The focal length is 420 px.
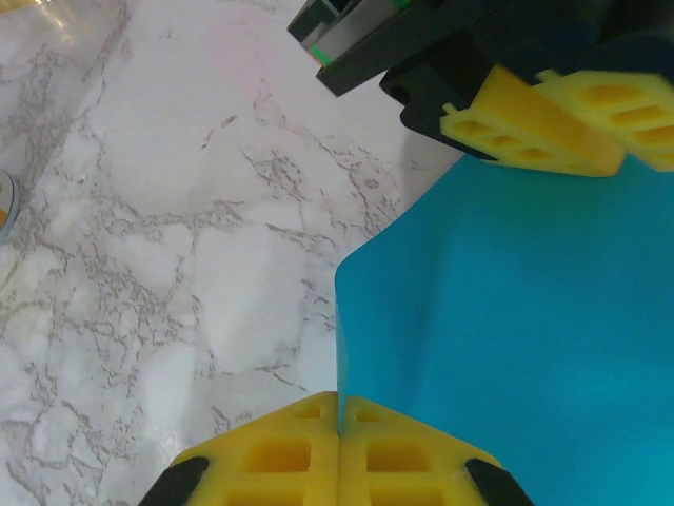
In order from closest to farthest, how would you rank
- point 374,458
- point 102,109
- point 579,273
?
1. point 374,458
2. point 579,273
3. point 102,109

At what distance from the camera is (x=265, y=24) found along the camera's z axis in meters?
0.217

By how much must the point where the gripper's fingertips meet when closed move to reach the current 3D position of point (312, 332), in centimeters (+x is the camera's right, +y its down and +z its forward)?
(-0.8, -1.2, 3.8)

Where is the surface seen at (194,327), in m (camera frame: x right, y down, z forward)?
(-0.049, 0.024, 0.141)

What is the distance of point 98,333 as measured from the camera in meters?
0.150

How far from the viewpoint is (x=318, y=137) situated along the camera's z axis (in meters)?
0.169

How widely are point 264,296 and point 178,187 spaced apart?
7.0cm

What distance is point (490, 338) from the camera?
0.113 m

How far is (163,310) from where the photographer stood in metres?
0.148

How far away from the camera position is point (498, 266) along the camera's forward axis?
12.1 centimetres

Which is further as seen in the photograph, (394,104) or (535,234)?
(394,104)

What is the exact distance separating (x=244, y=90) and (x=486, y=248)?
0.136m

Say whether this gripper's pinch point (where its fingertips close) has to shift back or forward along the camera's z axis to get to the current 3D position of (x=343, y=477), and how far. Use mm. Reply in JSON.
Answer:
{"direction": "back", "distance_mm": 34}

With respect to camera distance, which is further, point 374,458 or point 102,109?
point 102,109

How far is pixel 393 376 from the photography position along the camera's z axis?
11.5 centimetres

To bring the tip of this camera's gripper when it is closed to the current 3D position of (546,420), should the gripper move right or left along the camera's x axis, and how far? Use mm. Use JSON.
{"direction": "right", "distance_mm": 51}

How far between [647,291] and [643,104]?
51mm

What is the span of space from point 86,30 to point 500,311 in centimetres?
29.8

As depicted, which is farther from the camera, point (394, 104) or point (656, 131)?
point (394, 104)

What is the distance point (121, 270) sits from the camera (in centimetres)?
16.1

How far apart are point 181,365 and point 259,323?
2.9 centimetres

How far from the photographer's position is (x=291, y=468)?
73mm

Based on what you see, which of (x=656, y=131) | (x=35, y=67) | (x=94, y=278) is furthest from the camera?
(x=35, y=67)

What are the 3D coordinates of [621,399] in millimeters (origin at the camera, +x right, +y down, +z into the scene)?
(68, 34, 99)

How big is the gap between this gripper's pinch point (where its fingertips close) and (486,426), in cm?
4.0

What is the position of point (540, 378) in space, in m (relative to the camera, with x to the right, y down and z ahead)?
(0.052, 0.031, 0.106)

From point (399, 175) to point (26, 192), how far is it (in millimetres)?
179
